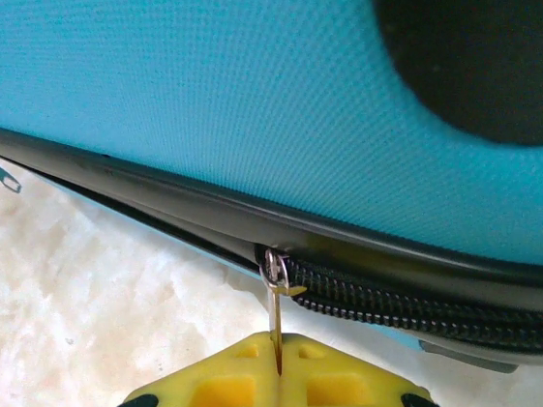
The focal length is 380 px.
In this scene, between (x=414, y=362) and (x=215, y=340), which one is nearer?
(x=414, y=362)

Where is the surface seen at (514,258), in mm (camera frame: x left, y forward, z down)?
(-40, 61, 9)

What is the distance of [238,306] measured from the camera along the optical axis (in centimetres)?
20.4

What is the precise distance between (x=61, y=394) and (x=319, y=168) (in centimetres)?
23.2

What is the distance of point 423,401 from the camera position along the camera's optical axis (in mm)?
61

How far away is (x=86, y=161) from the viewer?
110 millimetres

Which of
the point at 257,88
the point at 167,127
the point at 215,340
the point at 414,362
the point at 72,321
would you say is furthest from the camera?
the point at 72,321

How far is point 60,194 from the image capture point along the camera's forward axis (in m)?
0.319

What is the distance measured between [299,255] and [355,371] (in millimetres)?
26

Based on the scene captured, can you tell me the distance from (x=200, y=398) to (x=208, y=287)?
14.9cm

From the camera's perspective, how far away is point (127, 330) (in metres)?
0.223

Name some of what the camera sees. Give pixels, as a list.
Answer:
- black zip band [401, 304]

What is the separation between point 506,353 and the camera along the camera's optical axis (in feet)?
0.242

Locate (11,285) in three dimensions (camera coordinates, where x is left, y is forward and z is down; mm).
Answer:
(196, 284, 62)

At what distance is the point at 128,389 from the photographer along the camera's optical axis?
20.3cm

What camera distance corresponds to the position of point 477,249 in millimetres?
63

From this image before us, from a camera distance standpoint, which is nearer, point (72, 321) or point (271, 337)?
point (271, 337)

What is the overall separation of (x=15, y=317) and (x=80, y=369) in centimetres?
8.3
